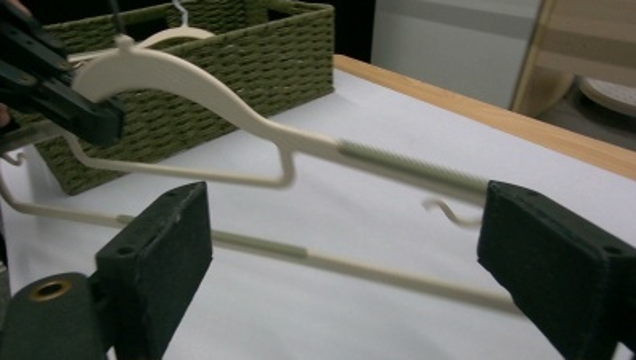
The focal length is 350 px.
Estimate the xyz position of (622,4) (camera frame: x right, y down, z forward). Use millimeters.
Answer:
(930, -538, 1070)

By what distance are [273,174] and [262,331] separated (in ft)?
0.59

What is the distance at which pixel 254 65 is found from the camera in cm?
43.1

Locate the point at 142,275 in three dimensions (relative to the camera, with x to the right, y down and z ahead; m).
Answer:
(-0.032, 0.018, 0.063)

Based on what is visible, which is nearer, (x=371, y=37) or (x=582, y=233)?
(x=582, y=233)

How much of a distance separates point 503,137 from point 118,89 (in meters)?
0.39

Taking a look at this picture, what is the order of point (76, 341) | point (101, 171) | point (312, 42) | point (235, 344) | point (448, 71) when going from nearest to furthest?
point (76, 341)
point (235, 344)
point (101, 171)
point (312, 42)
point (448, 71)

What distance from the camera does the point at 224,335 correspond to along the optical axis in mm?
237

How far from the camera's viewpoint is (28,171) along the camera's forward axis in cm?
41.0

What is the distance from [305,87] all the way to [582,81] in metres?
1.75

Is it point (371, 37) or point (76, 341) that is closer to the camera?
point (76, 341)

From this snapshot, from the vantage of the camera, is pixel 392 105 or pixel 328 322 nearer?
pixel 328 322

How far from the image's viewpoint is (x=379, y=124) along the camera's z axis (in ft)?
1.47

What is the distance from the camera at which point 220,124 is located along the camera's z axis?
439 millimetres

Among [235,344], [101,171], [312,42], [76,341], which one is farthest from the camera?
[312,42]

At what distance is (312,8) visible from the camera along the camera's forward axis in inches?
19.34

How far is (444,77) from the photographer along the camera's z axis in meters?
1.55

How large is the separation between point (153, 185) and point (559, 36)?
142.3cm

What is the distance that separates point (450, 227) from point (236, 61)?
0.987ft

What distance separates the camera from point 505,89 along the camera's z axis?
1.40 metres

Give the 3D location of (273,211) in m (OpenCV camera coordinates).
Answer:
(-0.042, 0.030, 0.332)

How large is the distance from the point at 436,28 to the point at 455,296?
147.9cm

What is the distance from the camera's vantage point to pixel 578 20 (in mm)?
1162
